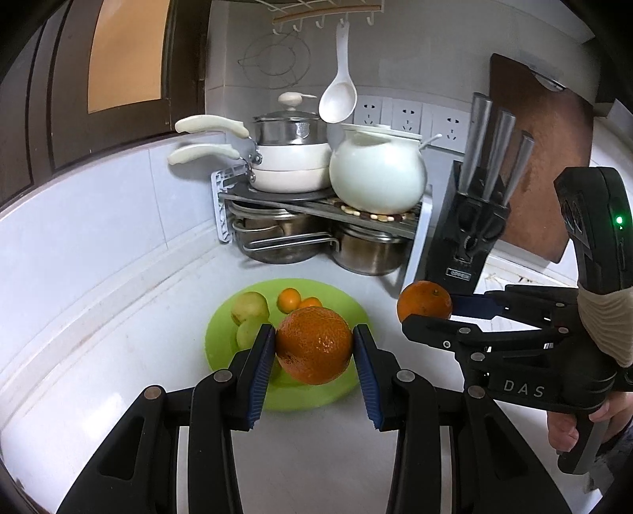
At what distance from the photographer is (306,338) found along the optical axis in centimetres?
10.7

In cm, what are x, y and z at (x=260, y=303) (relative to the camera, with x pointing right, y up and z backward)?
(-7.0, -4.7, -31.0)

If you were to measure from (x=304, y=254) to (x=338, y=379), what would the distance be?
26.8 centimetres

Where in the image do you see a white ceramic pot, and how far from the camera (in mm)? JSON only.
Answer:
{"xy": [378, 174], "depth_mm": 300}

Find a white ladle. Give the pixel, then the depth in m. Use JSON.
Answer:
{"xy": [340, 91], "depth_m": 0.347}

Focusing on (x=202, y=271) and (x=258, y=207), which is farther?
(x=202, y=271)

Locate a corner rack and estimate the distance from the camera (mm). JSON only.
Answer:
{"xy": [317, 202], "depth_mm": 395}

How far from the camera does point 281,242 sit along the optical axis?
1.336 feet

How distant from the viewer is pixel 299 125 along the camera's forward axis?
366 millimetres

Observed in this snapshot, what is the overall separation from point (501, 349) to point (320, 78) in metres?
0.517

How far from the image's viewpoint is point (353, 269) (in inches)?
17.60

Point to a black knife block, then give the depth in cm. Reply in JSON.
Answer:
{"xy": [471, 222], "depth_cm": 27.6}

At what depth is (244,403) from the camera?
0.068 m

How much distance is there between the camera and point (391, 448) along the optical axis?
0.627 feet

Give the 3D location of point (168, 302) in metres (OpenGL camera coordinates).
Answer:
(-0.249, -0.059, -0.360)

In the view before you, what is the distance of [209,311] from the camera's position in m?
0.352

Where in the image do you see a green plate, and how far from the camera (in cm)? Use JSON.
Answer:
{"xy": [348, 305], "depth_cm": 35.2}

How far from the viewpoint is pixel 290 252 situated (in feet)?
1.478

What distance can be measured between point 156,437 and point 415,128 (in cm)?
55.1

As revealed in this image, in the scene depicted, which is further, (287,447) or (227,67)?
(227,67)

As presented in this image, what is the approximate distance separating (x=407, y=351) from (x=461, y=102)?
0.470 meters

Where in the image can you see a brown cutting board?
[542, 158]

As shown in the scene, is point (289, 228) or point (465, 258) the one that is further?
point (289, 228)
